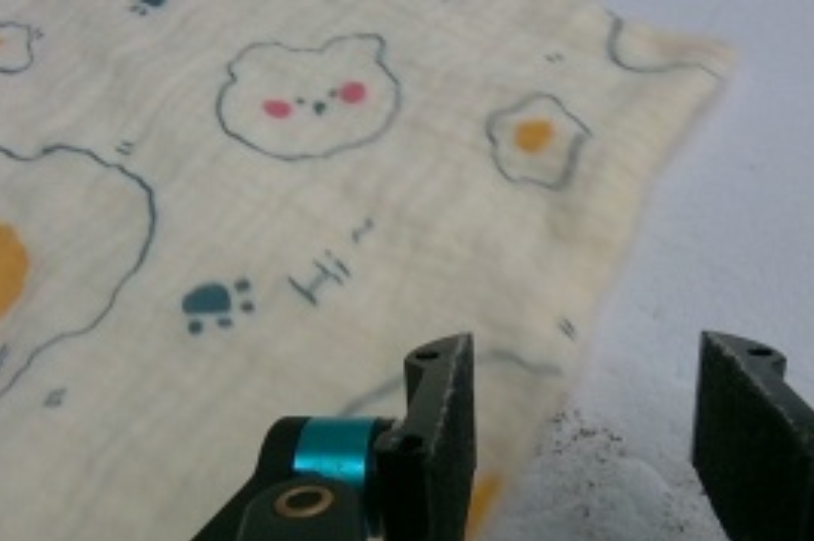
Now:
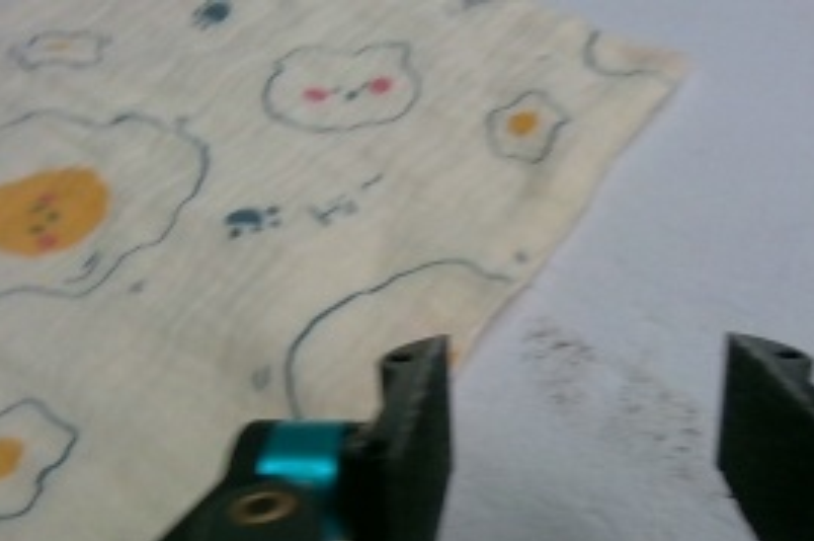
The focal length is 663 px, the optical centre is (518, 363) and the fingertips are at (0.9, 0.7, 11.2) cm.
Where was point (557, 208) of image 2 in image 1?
[595, 252]
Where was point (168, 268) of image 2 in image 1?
[100, 370]
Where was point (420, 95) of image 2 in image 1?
[401, 103]
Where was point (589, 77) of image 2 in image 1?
[613, 75]
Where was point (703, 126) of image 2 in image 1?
[756, 134]
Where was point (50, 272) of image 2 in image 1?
out of view
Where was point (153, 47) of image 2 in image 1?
[87, 40]
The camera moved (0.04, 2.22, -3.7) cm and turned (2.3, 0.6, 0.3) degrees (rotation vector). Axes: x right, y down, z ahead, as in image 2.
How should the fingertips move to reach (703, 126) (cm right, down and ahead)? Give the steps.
In image 1: (756, 134)
Lens distortion: small
With the camera's turn undone = (756, 134) rotated by (-2.3, -0.6, -0.3) degrees = (744, 163)
Parallax in x = 744 - 703 = 41 px
Pixels from centre = 744 - 518 = 226 px
Depth = (focal length * move right - pixels from centre * move ahead) / parallax = (663 * 0.04 - 226 * (-3.7)) / 41 = (26.52 - (-836.2)) / 41 = 862.72 / 41 = 21.0 cm
Right of the camera = (x - centre x) * depth / focal length = (703 - 518) * 21.0 / 663 = 5.9 cm
Down from the camera = (y - centre y) * depth / focal length = (126 - 363) * 21.0 / 663 = -7.5 cm
From the fingertips = (right, down, depth) - fingertips = (5.9, -7.5, 21.0) - (0.9, 0.7, 11.2) = (5.0, -8.2, 9.8) cm
Would closing now pinch that exact spot? no
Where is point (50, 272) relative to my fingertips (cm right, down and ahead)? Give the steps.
In image 1: out of view, so can't triangulate
Depth: about 17.1 cm
Right of the camera = (x - centre x) * depth / focal length = (50 - 518) * 17.1 / 663 = -12.1 cm
Down from the camera = (y - centre y) * depth / focal length = (272 - 363) * 17.1 / 663 = -2.3 cm
From the fingertips = (right, down, depth) - fingertips = (-12.1, -2.3, 17.1) - (0.9, 0.7, 11.2) = (-13.0, -3.0, 5.9) cm
Would closing now pinch that exact spot? no
